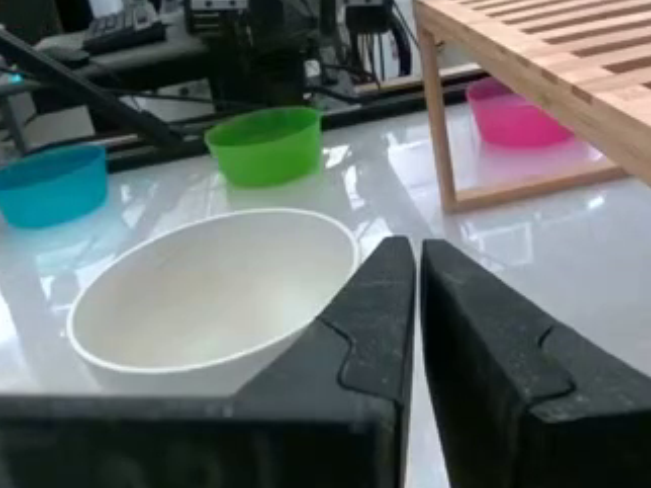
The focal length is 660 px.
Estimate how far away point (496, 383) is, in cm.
6.4
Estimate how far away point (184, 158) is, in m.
0.787
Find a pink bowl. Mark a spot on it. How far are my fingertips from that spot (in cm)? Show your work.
Where the fingertips would meet: pixel (421, 264), depth ~ 10.9 cm
Pink bowl: pixel (516, 126), depth ~ 64.1 cm
Ahead = object depth - fingertip depth = 64.1 - 10.9 = 53.2 cm
Right of the fingertips ~ 14.5 cm
Down from the fingertips ~ -4.4 cm
Distance = sqrt(ahead**2 + right**2 + down**2) = sqrt(53.2**2 + 14.5**2 + (-4.4)**2) = 55.3 cm
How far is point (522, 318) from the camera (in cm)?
7.5
